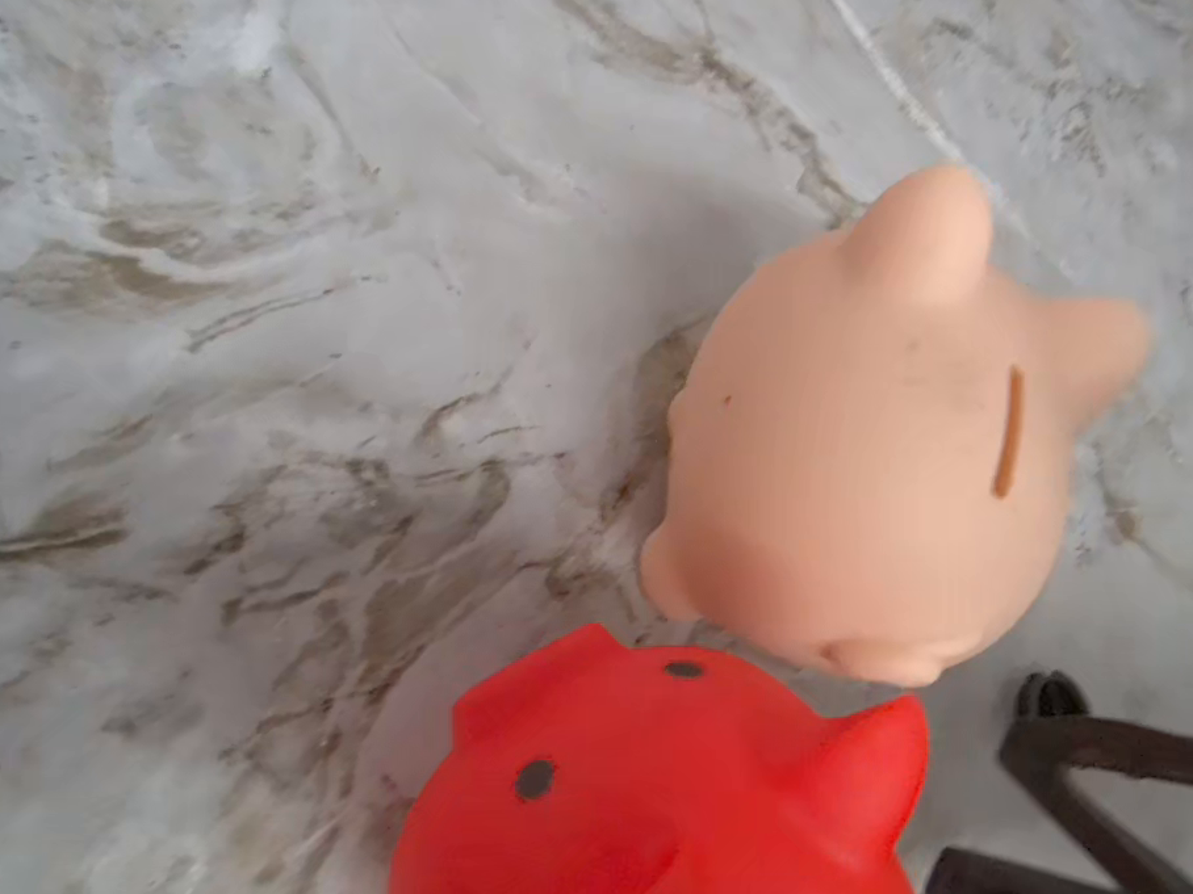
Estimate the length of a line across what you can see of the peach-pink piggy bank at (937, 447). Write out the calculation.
Physical size ≈ 9.6 cm
Opposite edges: (704, 342), (1067, 506)
Apparent size = √((1067 − 704)² + (506 − 342)²) = 398 px
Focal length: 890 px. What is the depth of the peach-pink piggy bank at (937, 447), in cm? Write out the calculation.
Depth = focal length × physical size / apparent size = 890 × 9.6 / 398 = 21.5 cm
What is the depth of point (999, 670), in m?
0.329
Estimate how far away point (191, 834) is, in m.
0.195
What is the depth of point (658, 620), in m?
0.265
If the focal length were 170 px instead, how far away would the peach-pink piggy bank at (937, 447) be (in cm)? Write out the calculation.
Depth = focal length × physical size / apparent size = 170 × 9.6 / 398 = 4.1 cm
